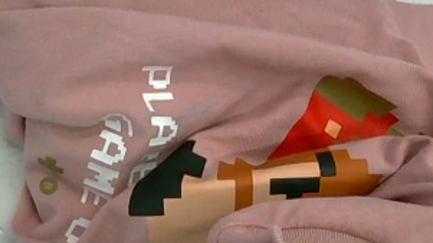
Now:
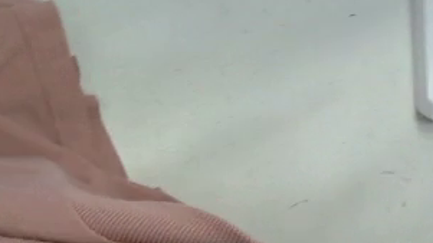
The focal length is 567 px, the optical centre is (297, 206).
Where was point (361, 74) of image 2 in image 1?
out of view
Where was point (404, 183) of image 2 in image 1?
out of view
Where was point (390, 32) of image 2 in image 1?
out of view
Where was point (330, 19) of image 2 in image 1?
out of view
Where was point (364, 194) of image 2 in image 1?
out of view
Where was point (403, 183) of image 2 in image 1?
out of view
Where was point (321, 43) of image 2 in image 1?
out of view
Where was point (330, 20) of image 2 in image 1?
out of view
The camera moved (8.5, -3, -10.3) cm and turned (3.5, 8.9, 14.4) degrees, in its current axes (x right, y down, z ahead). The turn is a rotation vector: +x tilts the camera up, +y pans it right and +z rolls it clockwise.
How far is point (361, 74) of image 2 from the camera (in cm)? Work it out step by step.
Same point in image 1: out of view, so can't triangulate
Depth by eye ≈ 56.2 cm
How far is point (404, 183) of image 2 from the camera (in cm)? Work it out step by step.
Same point in image 1: out of view, so can't triangulate
Depth by eye ≈ 57.1 cm
